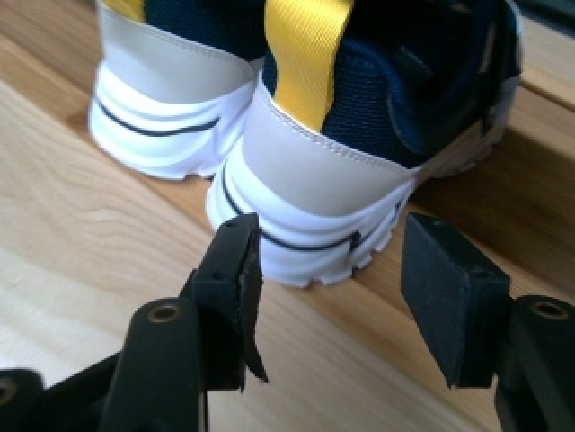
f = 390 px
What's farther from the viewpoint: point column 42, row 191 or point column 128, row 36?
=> point column 42, row 191
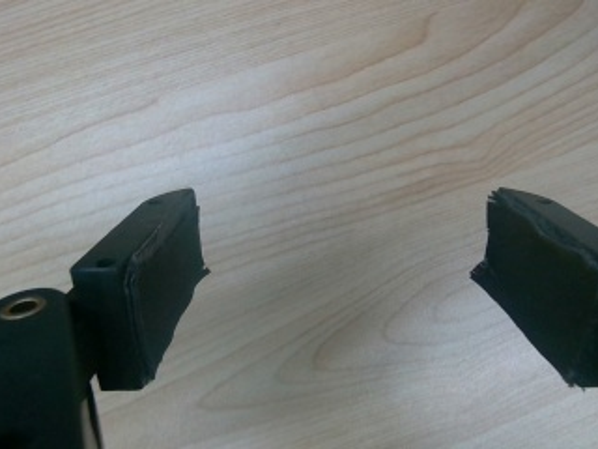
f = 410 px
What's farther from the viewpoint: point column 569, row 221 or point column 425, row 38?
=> point column 425, row 38
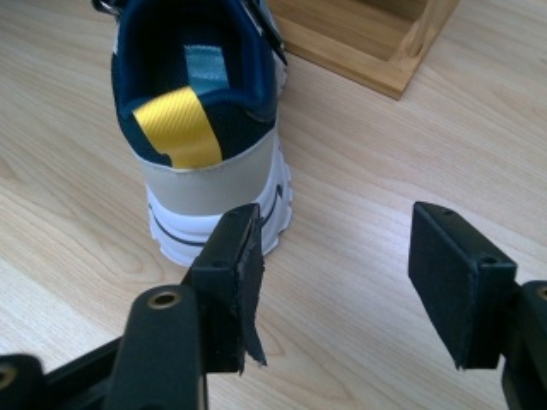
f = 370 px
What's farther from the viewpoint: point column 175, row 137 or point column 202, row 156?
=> point column 202, row 156
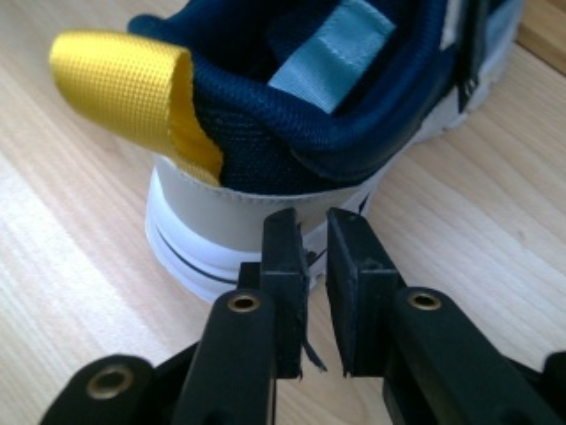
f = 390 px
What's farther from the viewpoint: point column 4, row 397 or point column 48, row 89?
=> point column 48, row 89
